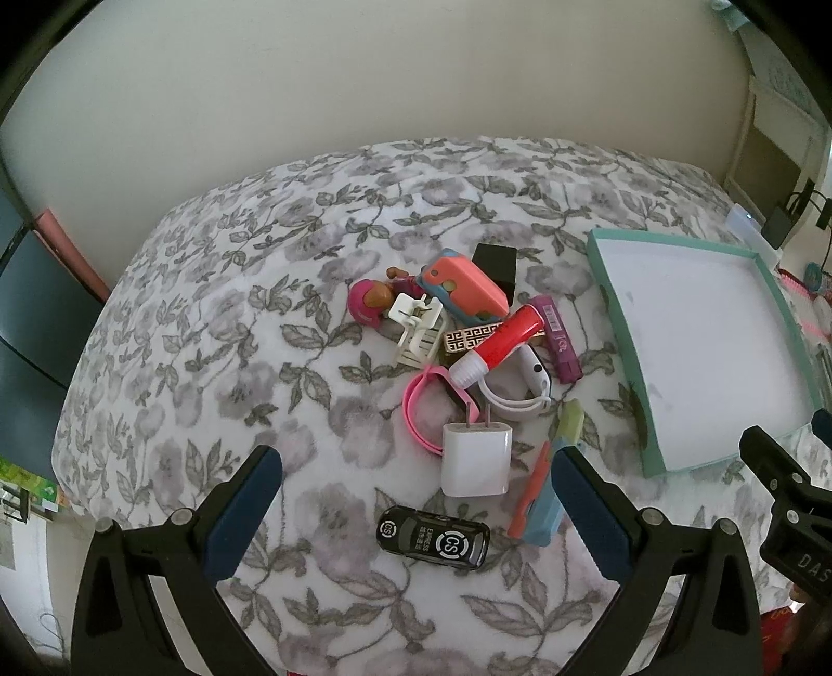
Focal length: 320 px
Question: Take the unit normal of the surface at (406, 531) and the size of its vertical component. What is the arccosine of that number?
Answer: 22 degrees

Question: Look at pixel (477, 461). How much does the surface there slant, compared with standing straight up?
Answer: 62 degrees

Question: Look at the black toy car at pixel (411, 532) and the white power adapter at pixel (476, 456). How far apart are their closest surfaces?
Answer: 13 mm

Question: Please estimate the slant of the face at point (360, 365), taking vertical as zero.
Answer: 90 degrees

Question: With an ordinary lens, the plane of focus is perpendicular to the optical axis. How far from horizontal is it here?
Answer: 34 degrees

